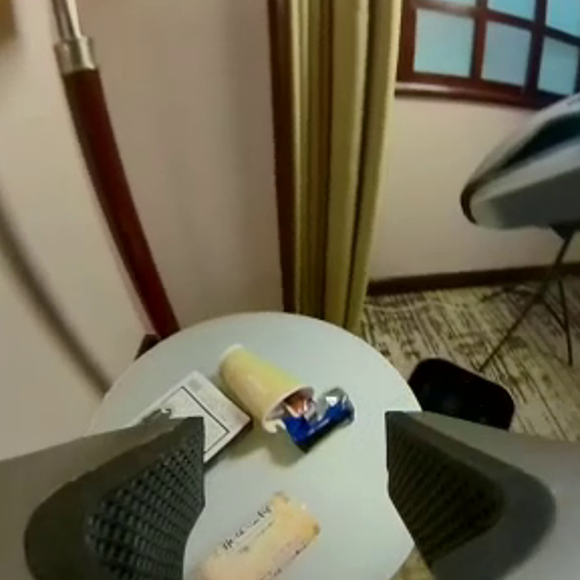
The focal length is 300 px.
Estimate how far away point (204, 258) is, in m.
0.957
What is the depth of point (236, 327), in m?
0.560
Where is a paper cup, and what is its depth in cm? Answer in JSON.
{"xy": [260, 387], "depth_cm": 37.6}
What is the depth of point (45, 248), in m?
0.609
